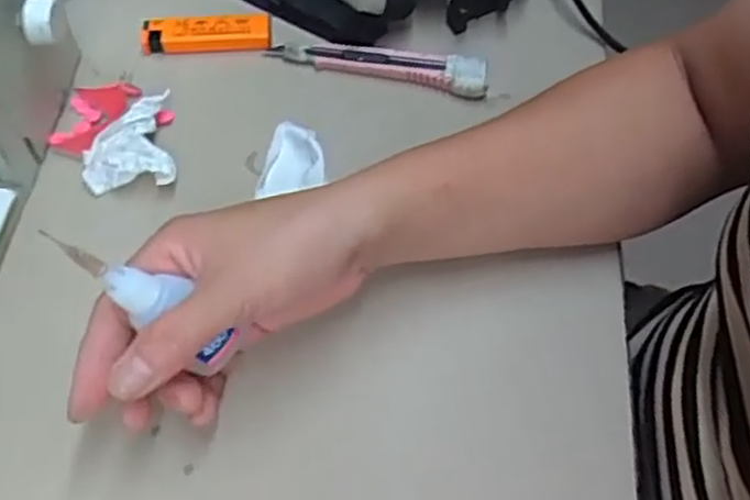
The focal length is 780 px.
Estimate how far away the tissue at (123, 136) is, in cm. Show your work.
Endpoints: (167, 89), (167, 185)
Actual size ≈ 5.4 cm
Size in the image = 185 - 89 = 96 px
Depth = focal length · actual size / size in the image = 780 · 5.4 / 96 = 43.9 cm
